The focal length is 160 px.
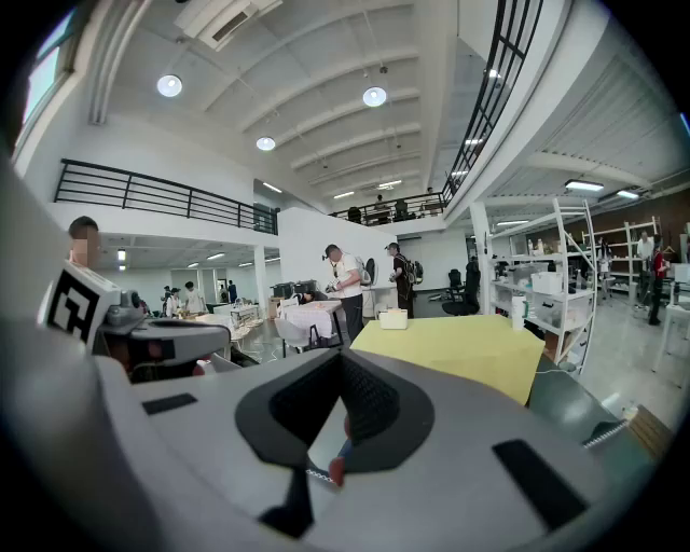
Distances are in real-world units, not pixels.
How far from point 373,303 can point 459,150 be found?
4.320 m

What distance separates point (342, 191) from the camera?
8.692m

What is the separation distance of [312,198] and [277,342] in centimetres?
725.9

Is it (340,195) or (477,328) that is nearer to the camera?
(477,328)

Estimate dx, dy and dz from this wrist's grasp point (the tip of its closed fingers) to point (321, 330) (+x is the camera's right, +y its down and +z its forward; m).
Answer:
(-0.264, 0.752, 1.914)

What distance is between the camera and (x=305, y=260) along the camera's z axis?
515.0 cm

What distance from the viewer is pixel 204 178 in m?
3.234

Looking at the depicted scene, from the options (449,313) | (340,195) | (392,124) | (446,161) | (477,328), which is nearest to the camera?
(477,328)

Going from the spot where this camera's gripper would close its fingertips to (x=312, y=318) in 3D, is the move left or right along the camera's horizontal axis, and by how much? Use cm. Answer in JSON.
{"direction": "left", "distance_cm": 40.3}

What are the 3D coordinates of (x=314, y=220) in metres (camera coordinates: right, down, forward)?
(-0.897, -1.520, 4.969)

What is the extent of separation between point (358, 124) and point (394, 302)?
6.122 m

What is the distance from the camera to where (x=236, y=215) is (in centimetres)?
423.4

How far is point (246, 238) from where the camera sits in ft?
14.088

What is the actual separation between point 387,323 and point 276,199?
331.31 inches

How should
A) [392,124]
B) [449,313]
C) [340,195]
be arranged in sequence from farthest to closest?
[340,195] → [392,124] → [449,313]

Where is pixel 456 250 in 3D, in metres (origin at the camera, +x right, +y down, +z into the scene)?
(4.643, -0.729, 5.807)

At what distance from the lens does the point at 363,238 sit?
441.2 centimetres

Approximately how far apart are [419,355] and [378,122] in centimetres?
692.8

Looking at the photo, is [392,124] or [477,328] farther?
[392,124]

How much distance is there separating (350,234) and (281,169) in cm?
456.4

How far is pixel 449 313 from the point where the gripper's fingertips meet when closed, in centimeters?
294.1

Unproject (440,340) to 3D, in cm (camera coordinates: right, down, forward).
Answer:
(60.9, 44.7, 87.4)

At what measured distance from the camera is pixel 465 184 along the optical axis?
268.6 centimetres

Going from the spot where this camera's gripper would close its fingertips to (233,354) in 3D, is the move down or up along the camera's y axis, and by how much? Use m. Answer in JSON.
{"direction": "down", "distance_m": 0.602}

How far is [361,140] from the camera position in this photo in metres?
5.287

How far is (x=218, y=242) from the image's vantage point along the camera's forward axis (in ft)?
11.490
